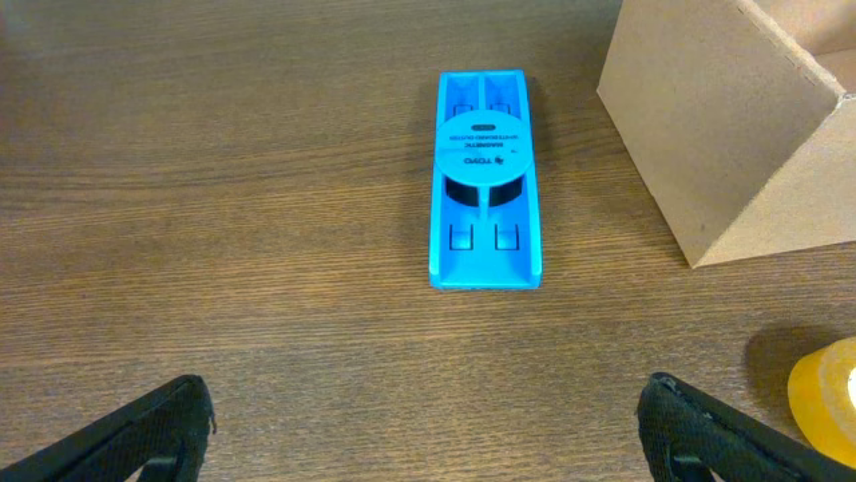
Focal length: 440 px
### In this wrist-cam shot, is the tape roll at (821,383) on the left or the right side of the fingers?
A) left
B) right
B

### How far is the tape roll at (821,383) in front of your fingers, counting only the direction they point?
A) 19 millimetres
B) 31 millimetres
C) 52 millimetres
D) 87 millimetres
C

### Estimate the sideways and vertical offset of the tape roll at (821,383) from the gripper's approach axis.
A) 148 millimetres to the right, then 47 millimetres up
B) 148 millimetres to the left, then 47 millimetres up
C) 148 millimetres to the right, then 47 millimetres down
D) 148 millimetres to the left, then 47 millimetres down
C

